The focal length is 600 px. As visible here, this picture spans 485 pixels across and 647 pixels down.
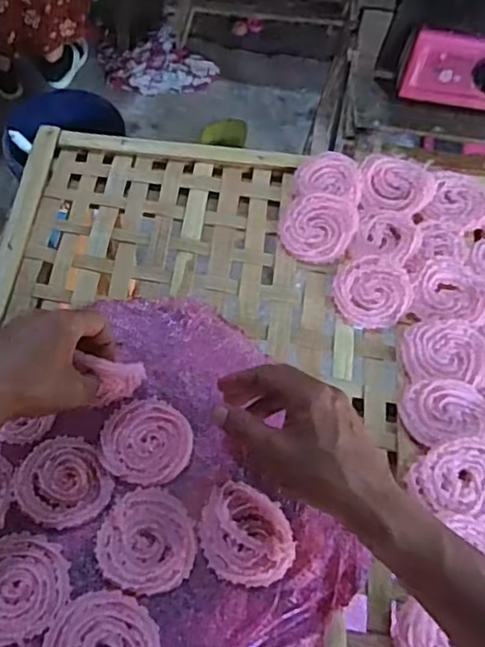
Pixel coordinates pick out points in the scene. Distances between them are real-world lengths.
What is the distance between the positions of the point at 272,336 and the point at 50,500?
256mm

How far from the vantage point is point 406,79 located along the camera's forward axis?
1052 millimetres

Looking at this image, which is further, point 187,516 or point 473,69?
point 473,69

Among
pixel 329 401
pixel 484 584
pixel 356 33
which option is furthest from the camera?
pixel 356 33

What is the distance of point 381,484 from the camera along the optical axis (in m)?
0.386

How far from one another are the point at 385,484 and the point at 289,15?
1934mm

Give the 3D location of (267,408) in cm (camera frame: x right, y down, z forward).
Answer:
(1.8, 7.0, 48.2)

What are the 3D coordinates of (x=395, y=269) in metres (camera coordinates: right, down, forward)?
(0.145, -0.049, 0.622)

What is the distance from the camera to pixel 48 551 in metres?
0.420

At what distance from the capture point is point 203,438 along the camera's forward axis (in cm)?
49.1

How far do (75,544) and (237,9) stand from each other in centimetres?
200.2

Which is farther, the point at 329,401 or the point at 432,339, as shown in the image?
the point at 432,339

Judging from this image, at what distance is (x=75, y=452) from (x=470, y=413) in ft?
1.118

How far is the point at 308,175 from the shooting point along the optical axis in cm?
66.7

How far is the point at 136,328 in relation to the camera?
54.6 cm

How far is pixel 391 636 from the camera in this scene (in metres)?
0.444

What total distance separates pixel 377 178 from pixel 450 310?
0.164 m

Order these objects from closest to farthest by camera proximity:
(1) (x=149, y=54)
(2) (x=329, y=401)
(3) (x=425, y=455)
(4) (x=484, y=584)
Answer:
(4) (x=484, y=584), (2) (x=329, y=401), (3) (x=425, y=455), (1) (x=149, y=54)

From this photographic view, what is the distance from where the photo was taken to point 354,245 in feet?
2.073

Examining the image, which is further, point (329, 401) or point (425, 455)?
point (425, 455)

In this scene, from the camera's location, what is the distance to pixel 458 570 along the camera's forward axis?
35.5cm

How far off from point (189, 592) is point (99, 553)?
7.3cm

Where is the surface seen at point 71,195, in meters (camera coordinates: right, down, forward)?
(-0.185, -0.135, 0.633)
